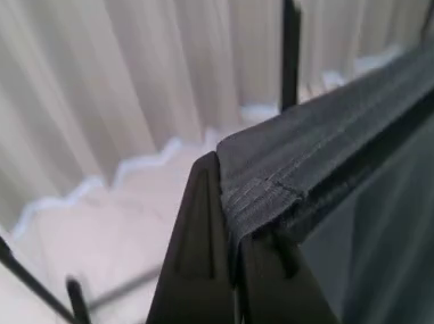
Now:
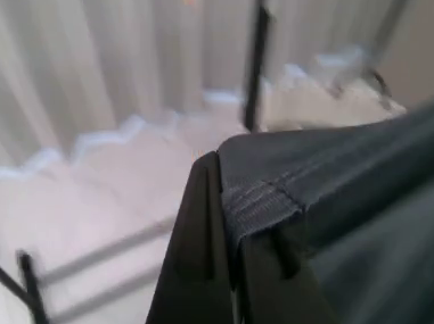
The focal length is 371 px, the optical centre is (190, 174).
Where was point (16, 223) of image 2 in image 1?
[64, 250]
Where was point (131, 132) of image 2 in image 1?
[169, 154]
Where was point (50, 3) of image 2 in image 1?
[84, 35]
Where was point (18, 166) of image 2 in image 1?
[64, 195]
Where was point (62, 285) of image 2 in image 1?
[110, 309]
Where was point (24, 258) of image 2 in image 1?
[72, 283]
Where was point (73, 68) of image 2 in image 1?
[109, 95]
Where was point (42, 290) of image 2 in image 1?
[92, 315]
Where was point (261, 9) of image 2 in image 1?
[290, 2]
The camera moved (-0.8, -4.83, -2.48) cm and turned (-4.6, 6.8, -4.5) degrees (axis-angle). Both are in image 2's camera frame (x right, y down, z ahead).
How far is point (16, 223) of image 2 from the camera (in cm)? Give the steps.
In image 1: (64, 250)
Lens distortion: small
With the camera's turn undone = (64, 250) rotated by (4.6, -6.8, 4.5) degrees = (10, 210)
Shift in y = 210 − 223 = -13 px
Pixels from centre = 210 − 174 = 36 px
Depth = (focal length × move down − pixels from centre × move ahead) / shift = (371 × (-4.83) − 36 × (-2.48)) / (-13) = (-1791.93 − (-89.28)) / (-13) = -1702.65 / (-13) = 131.0 cm
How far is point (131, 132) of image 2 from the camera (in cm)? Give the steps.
In image 1: (169, 154)
Lens distortion: small
With the camera's turn undone = (169, 154) rotated by (4.6, -6.8, 4.5) degrees = (127, 120)
Shift in y = 120 − 132 = -12 px
Pixels from centre = 120 − 174 = -54 px
Depth = (focal length × move down − pixels from centre × move ahead) / shift = (371 × (-4.83) − (-54) × (-2.48)) / (-12) = (-1791.93 − 133.92) / (-12) = -1925.85 / (-12) = 160.5 cm
